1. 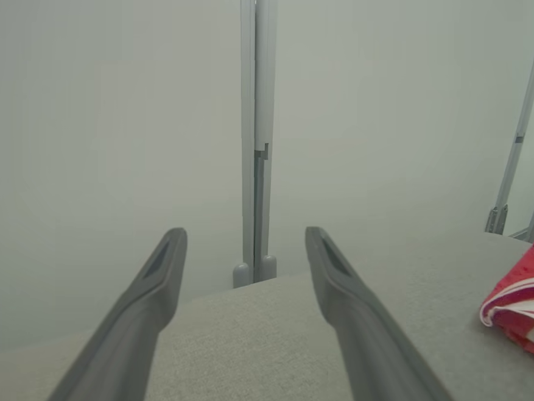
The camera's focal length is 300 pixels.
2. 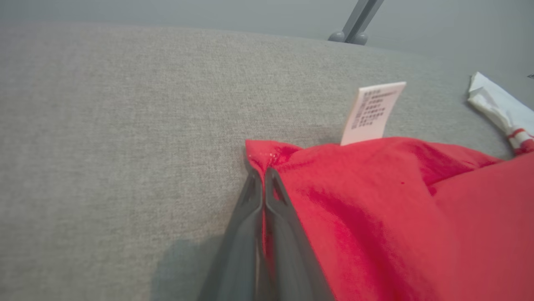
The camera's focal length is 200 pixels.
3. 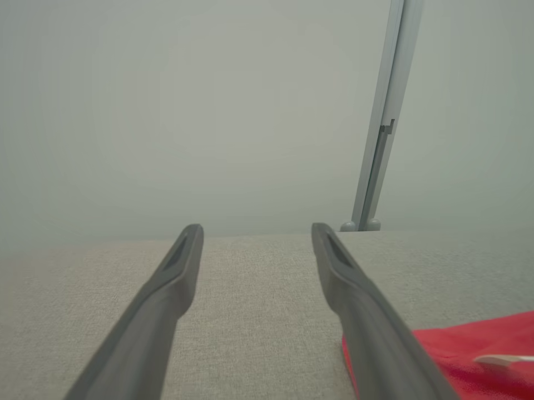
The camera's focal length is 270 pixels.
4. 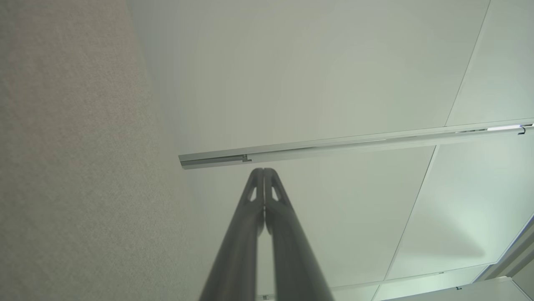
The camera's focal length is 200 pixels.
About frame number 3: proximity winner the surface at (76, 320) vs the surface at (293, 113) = The surface at (76, 320)
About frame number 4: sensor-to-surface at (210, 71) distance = 595 mm
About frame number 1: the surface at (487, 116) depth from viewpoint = 960 mm
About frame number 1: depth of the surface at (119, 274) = 528 mm
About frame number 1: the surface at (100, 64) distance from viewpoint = 446 mm
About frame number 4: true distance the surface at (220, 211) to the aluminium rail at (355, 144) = 609 mm
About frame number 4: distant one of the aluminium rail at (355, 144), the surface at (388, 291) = The surface at (388, 291)
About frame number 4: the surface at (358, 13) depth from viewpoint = 559 mm
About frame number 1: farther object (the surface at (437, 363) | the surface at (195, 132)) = The surface at (195, 132)
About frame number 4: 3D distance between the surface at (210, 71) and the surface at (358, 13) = 451 mm
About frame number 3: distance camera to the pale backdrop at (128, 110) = 539 mm
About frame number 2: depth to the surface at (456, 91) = 227 mm
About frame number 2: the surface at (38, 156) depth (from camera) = 89 mm
